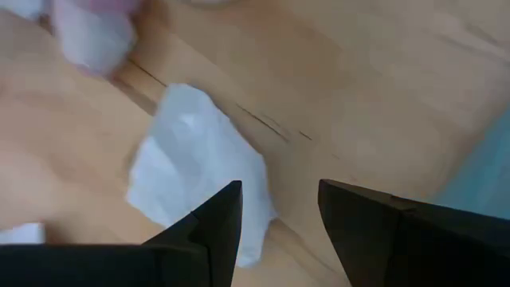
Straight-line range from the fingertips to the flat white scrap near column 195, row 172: 5.4 centimeters.
